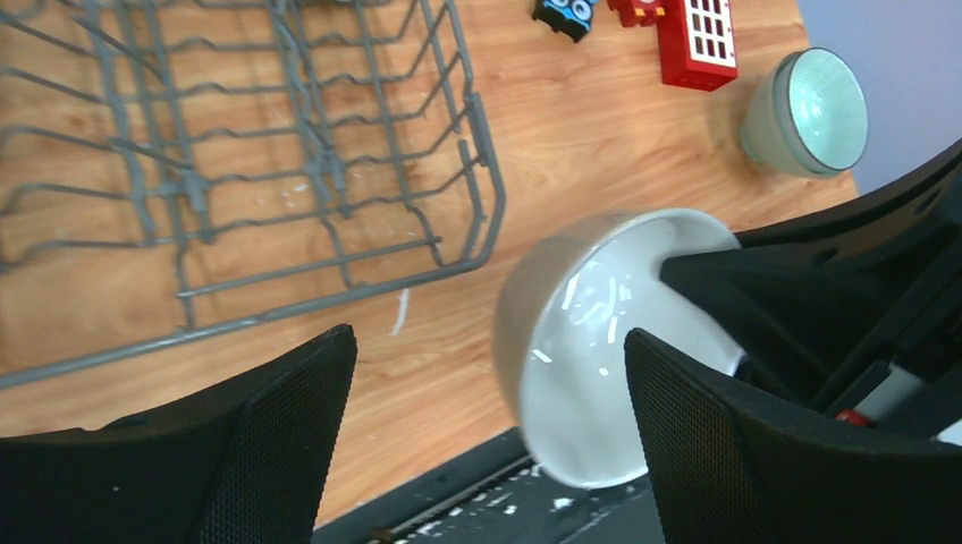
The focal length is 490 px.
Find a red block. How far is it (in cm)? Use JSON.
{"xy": [695, 36], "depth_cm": 43.6}
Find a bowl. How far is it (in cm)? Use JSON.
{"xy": [585, 291], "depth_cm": 22.6}
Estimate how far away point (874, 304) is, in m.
0.147
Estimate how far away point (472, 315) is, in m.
0.363
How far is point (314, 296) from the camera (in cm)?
32.2
